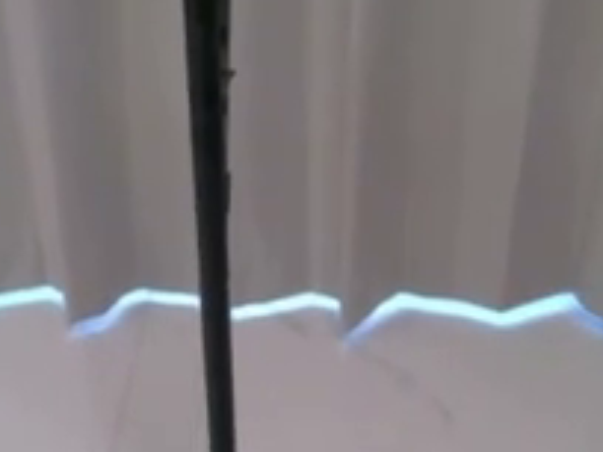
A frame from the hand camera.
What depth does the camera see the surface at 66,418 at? approximately 1.27 m
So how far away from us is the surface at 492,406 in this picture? approximately 1.32 m
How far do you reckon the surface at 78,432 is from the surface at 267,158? approximately 0.47 m
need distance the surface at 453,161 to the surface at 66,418 approximately 0.66 m
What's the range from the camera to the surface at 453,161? approximately 1.41 m
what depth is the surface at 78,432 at approximately 1.24 m
